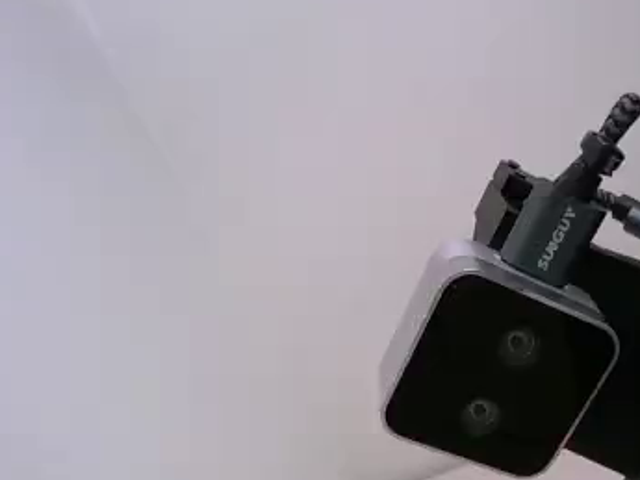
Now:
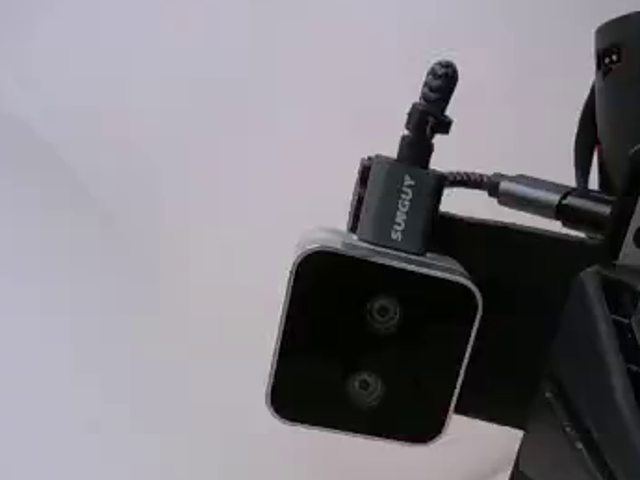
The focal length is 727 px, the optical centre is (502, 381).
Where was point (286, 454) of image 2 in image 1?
[291, 402]
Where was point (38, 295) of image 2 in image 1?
[73, 208]
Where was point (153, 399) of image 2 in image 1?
[171, 328]
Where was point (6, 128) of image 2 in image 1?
[61, 35]
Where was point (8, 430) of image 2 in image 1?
[30, 338]
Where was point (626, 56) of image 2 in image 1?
moved
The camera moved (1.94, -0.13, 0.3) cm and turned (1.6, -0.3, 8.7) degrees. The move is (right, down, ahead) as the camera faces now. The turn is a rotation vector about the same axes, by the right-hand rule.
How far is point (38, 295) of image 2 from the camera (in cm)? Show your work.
Same point in image 1: (73, 208)
Lens distortion: small
Corrected for the turn = (73, 208) rotated by (-1.6, 0.3, -8.7) degrees = (61, 296)
Disparity in x = 61 − 38 = 23 px
Pixels from centre = 61 − 502 = -441 px
Depth = (focal length × move right − pixels from centre × move ahead) ÷ disparity = (727 × 1.94 − (-441) × 0.3) ÷ 23 = (1410.38 − (-132.3)) ÷ 23 = 1542.68 ÷ 23 = 67.1 cm
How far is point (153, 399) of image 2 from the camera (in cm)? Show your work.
Same point in image 1: (171, 328)
Lens distortion: small
Corrected for the turn = (171, 328) rotated by (-1.6, 0.3, -8.7) degrees = (173, 399)
Disparity in x = 173 − 153 = 20 px
Pixels from centre = 173 − 502 = -329 px
Depth = (focal length × move right − pixels from centre × move ahead) ÷ disparity = (727 × 1.94 − (-329) × 0.3) ÷ 20 = (1410.38 − (-98.7)) ÷ 20 = 1509.08 ÷ 20 = 75.5 cm
